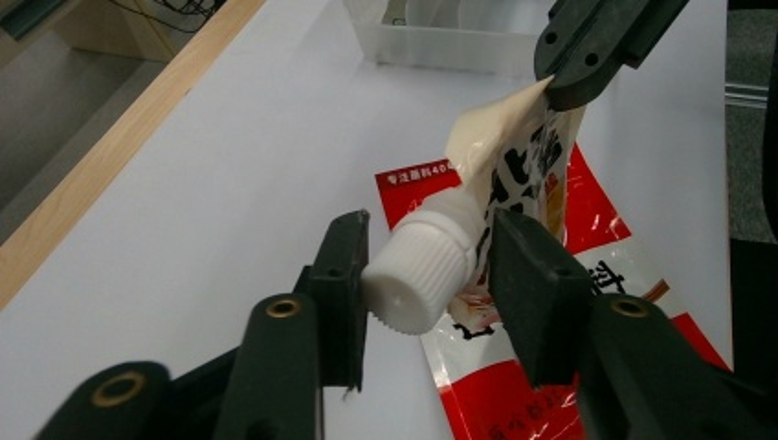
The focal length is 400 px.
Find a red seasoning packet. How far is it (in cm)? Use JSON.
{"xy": [496, 407], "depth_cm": 21.2}
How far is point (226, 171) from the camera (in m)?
0.36
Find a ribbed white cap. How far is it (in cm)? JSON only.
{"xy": [417, 274], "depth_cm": 8.4}
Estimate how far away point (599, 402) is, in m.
0.07
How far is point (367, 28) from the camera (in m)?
0.37
